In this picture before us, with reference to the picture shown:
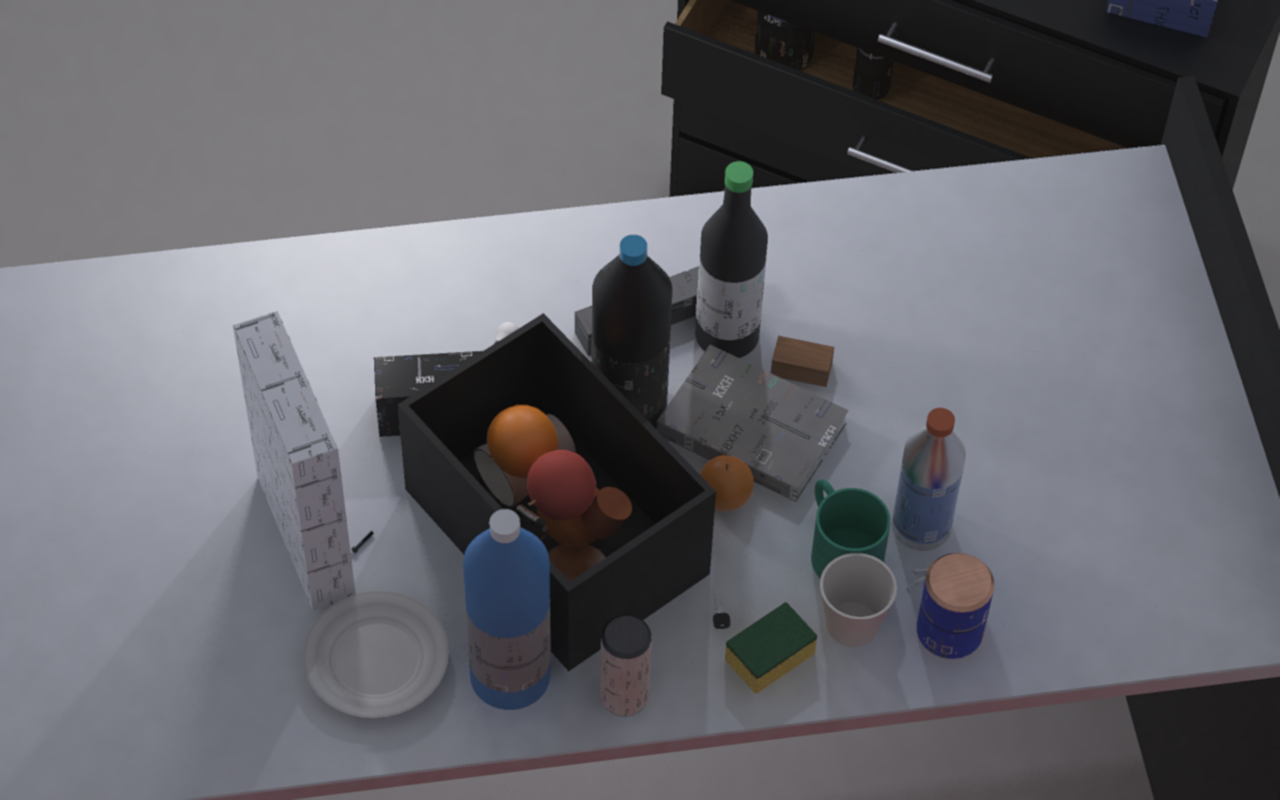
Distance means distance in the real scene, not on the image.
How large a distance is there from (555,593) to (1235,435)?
2.777ft

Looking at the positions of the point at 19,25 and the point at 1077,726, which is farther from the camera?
the point at 19,25

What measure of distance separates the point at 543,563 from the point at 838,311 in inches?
25.61

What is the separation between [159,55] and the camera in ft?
15.53

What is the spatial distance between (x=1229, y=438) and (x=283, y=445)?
43.77 inches

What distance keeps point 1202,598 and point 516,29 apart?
6.370 feet

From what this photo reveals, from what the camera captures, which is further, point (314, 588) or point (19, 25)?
point (19, 25)

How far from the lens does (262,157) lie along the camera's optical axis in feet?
15.15

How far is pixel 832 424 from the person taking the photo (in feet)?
10.90

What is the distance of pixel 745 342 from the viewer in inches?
133.24

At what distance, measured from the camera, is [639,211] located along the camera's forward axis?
352.7 cm

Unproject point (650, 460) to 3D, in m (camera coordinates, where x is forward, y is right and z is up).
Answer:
(3.180, 0.011, -0.066)

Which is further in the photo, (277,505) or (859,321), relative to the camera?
(859,321)

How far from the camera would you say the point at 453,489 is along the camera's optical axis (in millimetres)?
3153

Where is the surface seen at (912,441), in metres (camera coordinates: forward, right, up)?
(3.145, 0.295, -0.045)

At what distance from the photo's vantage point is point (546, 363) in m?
3.28

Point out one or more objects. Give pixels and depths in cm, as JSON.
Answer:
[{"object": "can", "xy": [955, 605], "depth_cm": 309.3}, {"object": "sponge", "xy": [770, 647], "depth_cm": 314.1}]

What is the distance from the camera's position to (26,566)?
127.03 inches
